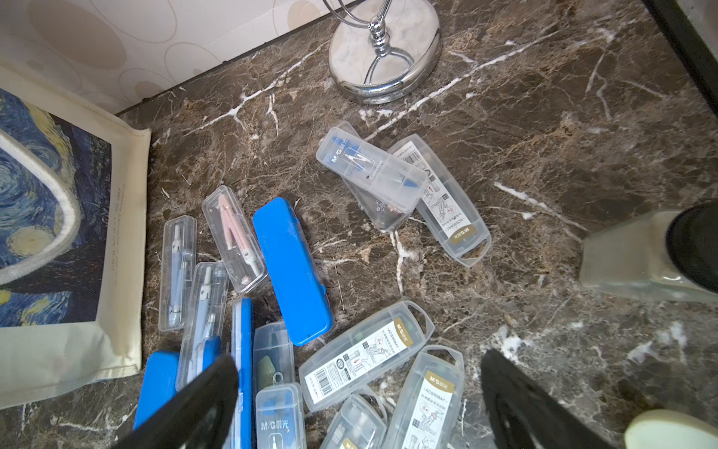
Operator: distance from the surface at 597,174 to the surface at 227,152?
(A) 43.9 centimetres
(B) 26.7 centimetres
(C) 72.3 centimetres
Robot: (A) 43.9 centimetres
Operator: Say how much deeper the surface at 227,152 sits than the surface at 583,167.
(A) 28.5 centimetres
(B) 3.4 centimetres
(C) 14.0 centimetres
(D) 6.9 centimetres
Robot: (C) 14.0 centimetres
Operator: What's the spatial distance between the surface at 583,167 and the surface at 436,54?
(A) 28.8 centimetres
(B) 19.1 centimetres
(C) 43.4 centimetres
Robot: (B) 19.1 centimetres
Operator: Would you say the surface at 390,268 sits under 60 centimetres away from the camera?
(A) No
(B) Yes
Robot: (B) Yes
